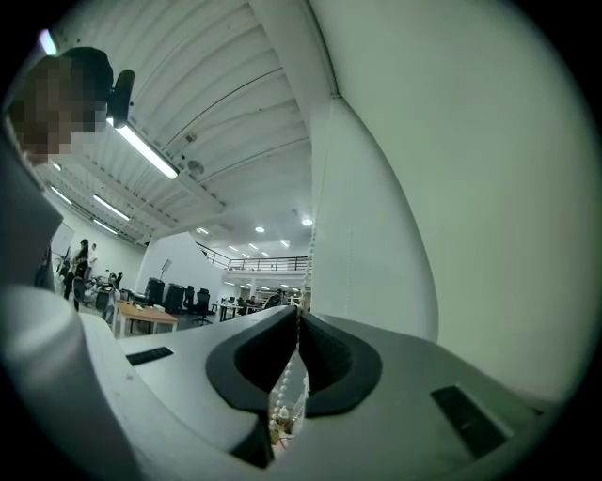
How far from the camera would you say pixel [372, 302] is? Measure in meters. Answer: approximately 0.21m
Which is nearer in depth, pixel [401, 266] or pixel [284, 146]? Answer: pixel [401, 266]
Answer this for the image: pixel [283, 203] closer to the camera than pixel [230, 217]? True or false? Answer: true
